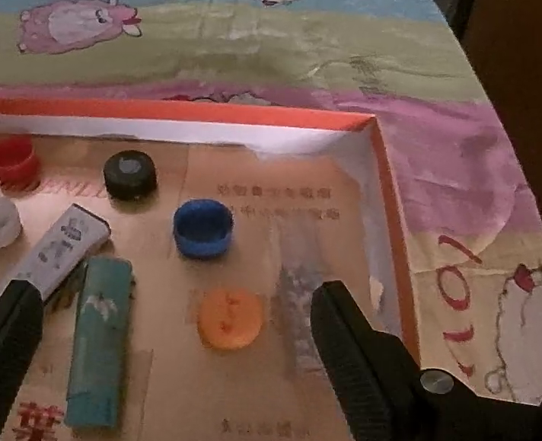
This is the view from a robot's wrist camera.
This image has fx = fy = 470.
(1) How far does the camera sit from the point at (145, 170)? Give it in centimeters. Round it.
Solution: About 25 centimeters.
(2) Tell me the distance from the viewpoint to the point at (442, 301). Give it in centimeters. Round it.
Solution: About 24 centimeters.
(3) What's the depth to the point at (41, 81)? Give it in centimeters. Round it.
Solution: About 32 centimeters.
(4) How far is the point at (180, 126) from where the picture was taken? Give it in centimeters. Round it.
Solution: About 27 centimeters.
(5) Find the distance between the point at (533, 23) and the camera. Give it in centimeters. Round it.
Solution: About 69 centimeters.
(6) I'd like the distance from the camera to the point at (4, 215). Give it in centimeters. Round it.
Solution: About 22 centimeters.
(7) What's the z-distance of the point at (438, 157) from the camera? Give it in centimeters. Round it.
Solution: About 30 centimeters.
